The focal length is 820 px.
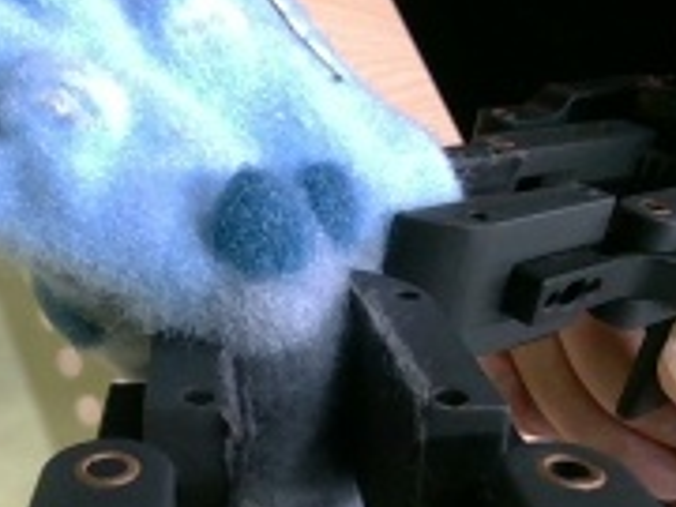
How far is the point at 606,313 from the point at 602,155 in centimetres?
4.5

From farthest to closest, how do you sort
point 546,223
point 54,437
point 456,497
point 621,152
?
point 54,437
point 621,152
point 546,223
point 456,497

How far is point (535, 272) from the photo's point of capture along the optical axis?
0.409 ft

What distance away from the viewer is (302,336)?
0.090 m

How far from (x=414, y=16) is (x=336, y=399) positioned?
722 mm

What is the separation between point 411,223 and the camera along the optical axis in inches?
4.89

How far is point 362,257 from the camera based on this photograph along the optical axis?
11.3 cm

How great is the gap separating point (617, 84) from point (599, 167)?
37 mm

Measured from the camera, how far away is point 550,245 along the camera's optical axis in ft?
0.417

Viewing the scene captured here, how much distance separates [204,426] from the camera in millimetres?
73

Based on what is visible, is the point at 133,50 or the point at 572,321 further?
the point at 572,321

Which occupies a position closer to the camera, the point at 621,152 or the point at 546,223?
the point at 546,223

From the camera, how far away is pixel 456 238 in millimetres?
121

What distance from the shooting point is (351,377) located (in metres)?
0.094

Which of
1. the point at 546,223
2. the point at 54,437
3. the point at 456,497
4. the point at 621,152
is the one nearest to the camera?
the point at 456,497

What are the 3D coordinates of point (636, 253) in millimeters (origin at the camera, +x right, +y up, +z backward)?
(45, 0, -133)

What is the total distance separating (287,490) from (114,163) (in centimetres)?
4.0

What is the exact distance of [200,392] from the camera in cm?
7.7

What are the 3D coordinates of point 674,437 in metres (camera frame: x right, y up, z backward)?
(0.073, -0.041, -0.191)

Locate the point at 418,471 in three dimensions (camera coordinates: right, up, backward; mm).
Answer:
(7, -19, -72)

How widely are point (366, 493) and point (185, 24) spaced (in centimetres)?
5.6

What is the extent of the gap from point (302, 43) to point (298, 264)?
36 mm

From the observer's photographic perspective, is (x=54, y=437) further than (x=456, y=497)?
Yes
